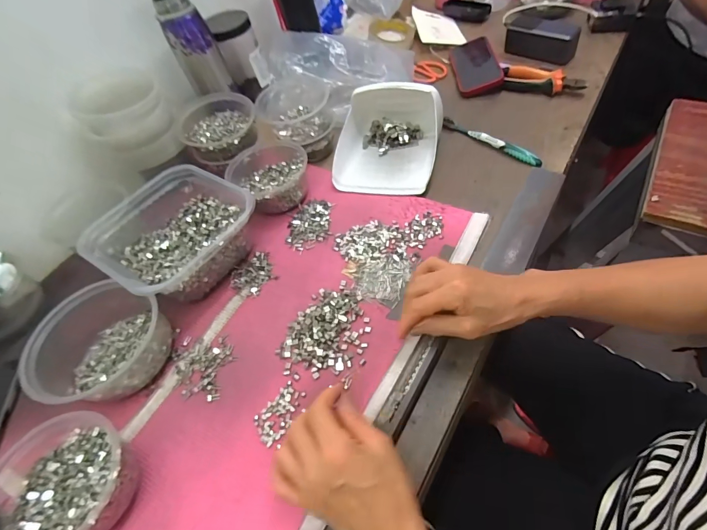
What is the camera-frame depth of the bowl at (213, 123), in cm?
57.3
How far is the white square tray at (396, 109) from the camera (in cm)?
57.0
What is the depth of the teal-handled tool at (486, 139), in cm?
59.4
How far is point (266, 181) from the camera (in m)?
0.536
